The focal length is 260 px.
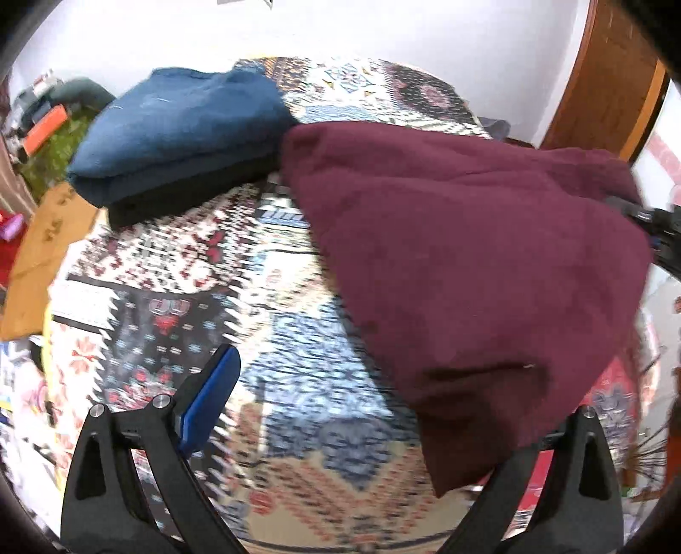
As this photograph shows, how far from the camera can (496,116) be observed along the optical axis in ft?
4.600

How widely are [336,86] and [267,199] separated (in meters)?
0.390

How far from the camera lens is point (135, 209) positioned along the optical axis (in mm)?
227

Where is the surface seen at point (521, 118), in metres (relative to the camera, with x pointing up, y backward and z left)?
(1.218, -1.397, -1.402)

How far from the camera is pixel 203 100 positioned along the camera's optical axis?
172 mm

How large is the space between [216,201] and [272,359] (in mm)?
182

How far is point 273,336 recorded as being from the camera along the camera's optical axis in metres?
0.182

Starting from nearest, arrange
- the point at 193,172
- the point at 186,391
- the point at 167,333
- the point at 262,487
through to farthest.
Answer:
1. the point at 186,391
2. the point at 262,487
3. the point at 167,333
4. the point at 193,172

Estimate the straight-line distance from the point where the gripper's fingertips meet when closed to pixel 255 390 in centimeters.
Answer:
8.1

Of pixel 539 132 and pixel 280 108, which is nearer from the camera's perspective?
pixel 280 108

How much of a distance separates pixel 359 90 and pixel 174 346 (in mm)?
580

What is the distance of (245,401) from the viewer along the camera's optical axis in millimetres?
156

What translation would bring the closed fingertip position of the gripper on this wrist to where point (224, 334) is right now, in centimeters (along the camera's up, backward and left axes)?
(-1.0, -4.8, 8.8)

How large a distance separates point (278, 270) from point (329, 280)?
0.139ft

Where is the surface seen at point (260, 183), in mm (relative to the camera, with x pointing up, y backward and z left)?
(103, -270, 91)

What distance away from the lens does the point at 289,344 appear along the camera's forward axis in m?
0.181

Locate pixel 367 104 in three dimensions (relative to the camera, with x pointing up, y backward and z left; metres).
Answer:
(0.286, -0.369, -0.042)

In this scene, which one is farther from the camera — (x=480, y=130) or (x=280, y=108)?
(x=480, y=130)

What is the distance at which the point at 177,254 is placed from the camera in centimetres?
21.1

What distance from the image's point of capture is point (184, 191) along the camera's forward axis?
0.237 metres

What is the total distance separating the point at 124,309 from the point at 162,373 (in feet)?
0.241

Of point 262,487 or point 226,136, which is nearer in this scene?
point 262,487

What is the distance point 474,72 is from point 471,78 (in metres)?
0.052

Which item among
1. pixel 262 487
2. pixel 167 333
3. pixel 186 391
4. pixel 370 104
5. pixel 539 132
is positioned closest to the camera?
pixel 186 391

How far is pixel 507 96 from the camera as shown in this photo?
1.236m

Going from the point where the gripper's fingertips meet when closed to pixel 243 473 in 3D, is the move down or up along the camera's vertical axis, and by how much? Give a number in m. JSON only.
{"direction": "down", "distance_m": 0.097}

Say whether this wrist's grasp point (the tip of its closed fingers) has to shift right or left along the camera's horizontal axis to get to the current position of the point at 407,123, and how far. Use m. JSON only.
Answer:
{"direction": "right", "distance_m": 0.102}
